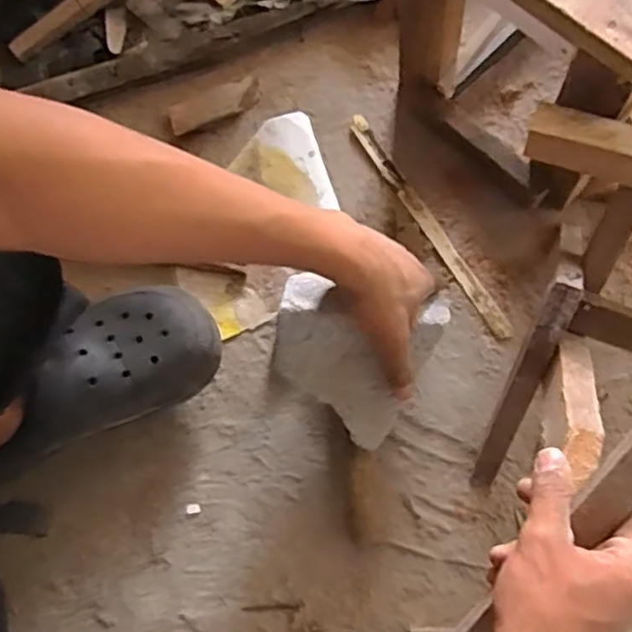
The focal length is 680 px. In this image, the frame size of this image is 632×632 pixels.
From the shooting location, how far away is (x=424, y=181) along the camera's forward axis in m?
0.702

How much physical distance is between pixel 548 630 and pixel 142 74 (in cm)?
65.1

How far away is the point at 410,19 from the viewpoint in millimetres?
632

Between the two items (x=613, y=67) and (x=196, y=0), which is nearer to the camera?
(x=613, y=67)

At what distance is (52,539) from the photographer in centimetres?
60.6

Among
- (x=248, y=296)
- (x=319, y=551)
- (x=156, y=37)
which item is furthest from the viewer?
(x=156, y=37)

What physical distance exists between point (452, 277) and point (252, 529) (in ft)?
0.996

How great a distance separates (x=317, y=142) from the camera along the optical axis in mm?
715

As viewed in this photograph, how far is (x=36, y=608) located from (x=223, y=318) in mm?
305

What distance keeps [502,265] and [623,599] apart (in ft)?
1.241

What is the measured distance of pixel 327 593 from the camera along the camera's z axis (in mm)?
571

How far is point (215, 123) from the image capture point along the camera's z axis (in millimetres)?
716

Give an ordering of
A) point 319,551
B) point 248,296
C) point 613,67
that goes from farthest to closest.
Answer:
point 248,296 → point 319,551 → point 613,67

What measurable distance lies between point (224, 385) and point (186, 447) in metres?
0.068

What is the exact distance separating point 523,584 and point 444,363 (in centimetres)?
30.9

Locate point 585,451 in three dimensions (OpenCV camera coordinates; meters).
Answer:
(0.165, 0.084, 0.408)

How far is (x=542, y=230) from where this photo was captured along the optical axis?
664mm

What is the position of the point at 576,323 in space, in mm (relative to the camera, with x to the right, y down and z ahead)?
(204, 7, 526)

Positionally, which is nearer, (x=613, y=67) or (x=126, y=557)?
(x=613, y=67)

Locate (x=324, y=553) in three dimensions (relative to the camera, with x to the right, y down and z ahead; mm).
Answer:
(8, 208, 583)

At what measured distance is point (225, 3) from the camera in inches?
30.18

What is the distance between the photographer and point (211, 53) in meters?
0.741

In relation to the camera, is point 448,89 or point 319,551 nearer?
point 319,551
